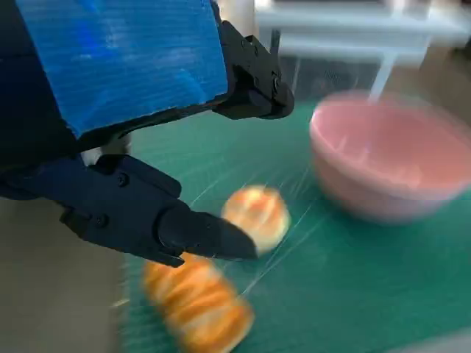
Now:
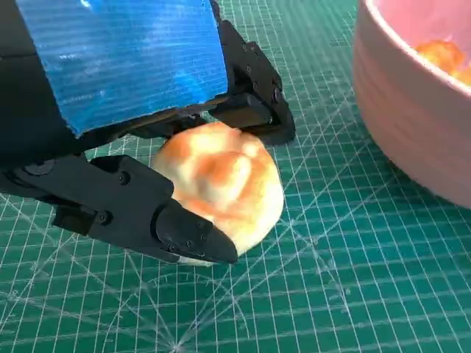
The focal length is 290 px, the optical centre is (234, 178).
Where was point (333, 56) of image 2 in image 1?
[293, 148]
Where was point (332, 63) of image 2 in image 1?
[293, 152]
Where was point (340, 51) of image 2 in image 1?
[297, 145]
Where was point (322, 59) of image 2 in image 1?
[288, 150]
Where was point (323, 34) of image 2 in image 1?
[286, 135]
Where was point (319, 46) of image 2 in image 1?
[285, 143]
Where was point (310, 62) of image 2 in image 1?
[281, 153]
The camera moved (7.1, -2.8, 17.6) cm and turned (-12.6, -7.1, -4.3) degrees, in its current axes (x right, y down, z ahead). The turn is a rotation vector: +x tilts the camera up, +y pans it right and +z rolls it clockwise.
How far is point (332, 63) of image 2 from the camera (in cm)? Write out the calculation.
Match in image 1: (293, 152)
Lens distortion: small
Corrected for the turn = (293, 152) rotated by (12.6, 7.1, 4.3) degrees = (340, 90)
Parallax in y = 90 - 63 = 27 px
Pixels from centre = 90 - 178 = -88 px
Depth = (focal length * move down - pixels from centre * move ahead) / parallax = (290 * (-2.8) - (-88) * 17.6) / 27 = (-812 - (-1548.8)) / 27 = 736.8 / 27 = 27.3 cm
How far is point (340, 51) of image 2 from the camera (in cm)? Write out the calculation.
Match in image 1: (297, 145)
Lens distortion: small
Corrected for the turn = (297, 145) rotated by (12.6, 7.1, 4.3) degrees = (345, 82)
Parallax in y = 82 - 51 = 31 px
Pixels from centre = 82 - 178 = -96 px
Depth = (focal length * move down - pixels from centre * move ahead) / parallax = (290 * (-2.8) - (-96) * 17.6) / 31 = (-812 - (-1689.6)) / 31 = 877.6 / 31 = 28.3 cm
